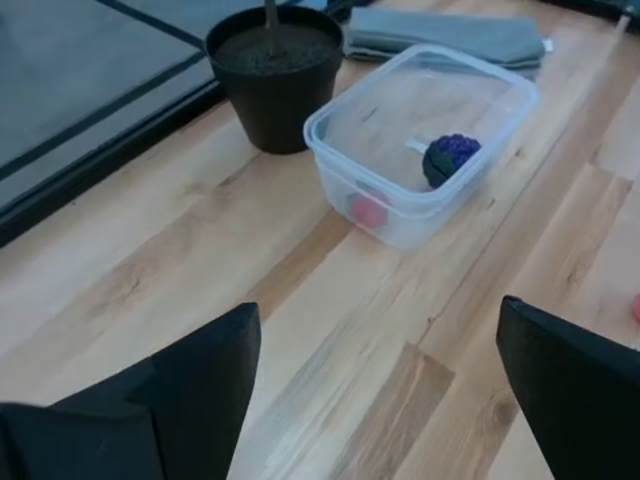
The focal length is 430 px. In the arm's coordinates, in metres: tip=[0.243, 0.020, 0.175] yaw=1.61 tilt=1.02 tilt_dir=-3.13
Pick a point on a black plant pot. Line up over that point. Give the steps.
Black plant pot: pixel (280, 87)
Where the gripper would land: (341, 473)
Error right in the image ≈ -0.050 m
Error up in the image ≈ 0.261 m
Image right, in the arm's axes = (cos(yaw), sin(yaw)) = (cos(1.61), sin(1.61)) = (-0.039, 0.999)
Image up, in the arm's axes = (-sin(yaw), cos(yaw)) = (-0.999, -0.039)
Move = error right × image right + error up × image up = -0.050 × (-0.039, 0.999) + 0.261 × (-0.999, -0.039) = (-0.259, -0.060) m
Goal = tip + move = (0.243, 0.020) + (-0.259, -0.060) = (-0.016, -0.040) m
Distance to move = √((-0.259)² + (-0.060)²) = 0.266 m
Lined up to begin with (within 0.02 m)? 0.266 ≥ 0.02, so no
